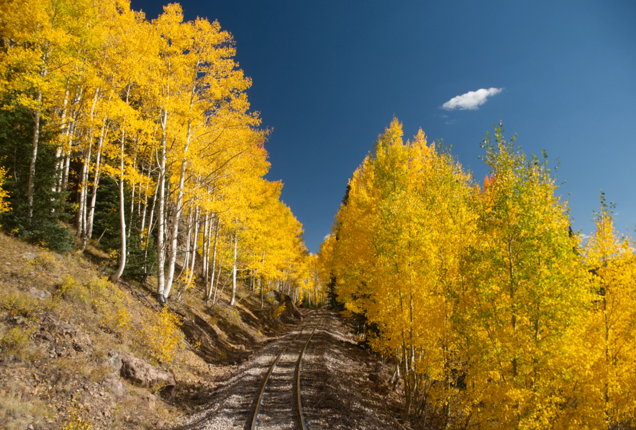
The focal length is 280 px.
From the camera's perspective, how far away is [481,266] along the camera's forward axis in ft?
24.9

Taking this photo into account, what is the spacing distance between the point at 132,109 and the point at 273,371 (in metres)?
10.9

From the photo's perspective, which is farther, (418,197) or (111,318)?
(418,197)

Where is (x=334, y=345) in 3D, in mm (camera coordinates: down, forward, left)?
(7767, 16750, -959)

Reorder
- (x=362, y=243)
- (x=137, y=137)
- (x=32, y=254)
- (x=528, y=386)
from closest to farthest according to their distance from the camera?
(x=528, y=386) → (x=32, y=254) → (x=137, y=137) → (x=362, y=243)

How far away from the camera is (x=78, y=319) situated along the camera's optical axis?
713cm

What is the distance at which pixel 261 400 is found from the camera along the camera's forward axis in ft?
26.5

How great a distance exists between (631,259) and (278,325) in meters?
21.9

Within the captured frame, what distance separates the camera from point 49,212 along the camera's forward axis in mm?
9523

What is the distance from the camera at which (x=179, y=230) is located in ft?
81.4

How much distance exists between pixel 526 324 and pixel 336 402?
561 cm

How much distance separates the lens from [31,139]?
9664 millimetres

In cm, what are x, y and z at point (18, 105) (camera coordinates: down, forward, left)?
(-364, 934, 996)

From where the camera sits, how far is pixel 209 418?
695 cm

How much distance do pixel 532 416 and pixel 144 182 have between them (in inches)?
521

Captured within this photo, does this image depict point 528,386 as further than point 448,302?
No

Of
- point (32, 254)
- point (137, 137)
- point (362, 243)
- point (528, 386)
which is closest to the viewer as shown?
point (528, 386)

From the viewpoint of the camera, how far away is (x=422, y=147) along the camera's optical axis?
1566 cm

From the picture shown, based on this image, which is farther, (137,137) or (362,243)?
(362,243)

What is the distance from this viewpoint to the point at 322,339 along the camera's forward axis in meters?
17.9

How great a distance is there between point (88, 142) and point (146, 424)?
33.4 ft

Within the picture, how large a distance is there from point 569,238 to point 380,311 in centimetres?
586

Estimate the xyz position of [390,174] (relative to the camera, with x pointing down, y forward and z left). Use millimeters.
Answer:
(-2129, 14672, -3800)
